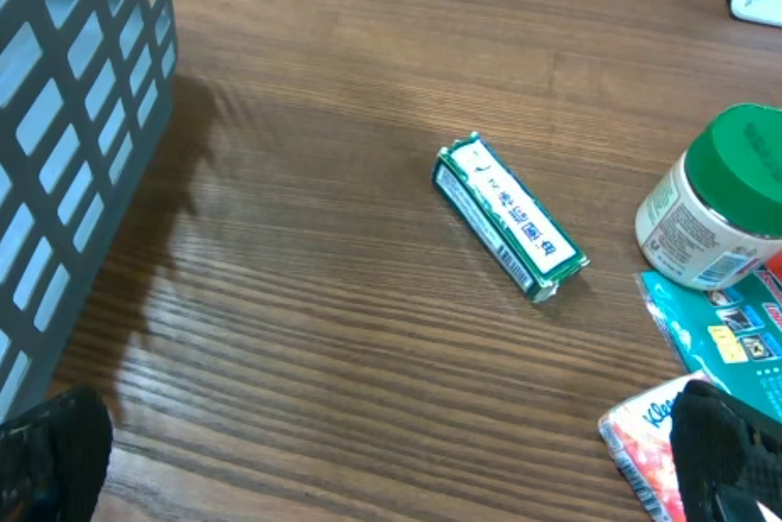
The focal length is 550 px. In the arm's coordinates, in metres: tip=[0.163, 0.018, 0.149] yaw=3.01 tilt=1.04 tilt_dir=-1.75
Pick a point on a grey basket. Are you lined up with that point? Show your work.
Grey basket: at (14, 43)
Spot straight below the gripper: (352, 508)
Gap right in the picture ≈ -0.113 m
Gap up in the picture ≈ 0.109 m
Picture right, in the arm's axes = (cos(yaw), sin(yaw)) = (cos(3.01), sin(3.01)) = (-0.991, 0.131)
Picture up, in the arm's axes = (-sin(yaw), cos(yaw)) = (-0.131, -0.991)
Move = gap right × picture right + gap up × picture up = -0.113 × (-0.991, 0.131) + 0.109 × (-0.131, -0.991) = (0.098, -0.123) m
Goal = tip + move = (0.163, 0.018) + (0.098, -0.123) = (0.261, -0.105) m
Length of the move = √(0.098² + (-0.123)²) = 0.157 m
Lined up (within 0.02 m)? 0.157 ≥ 0.02, so no
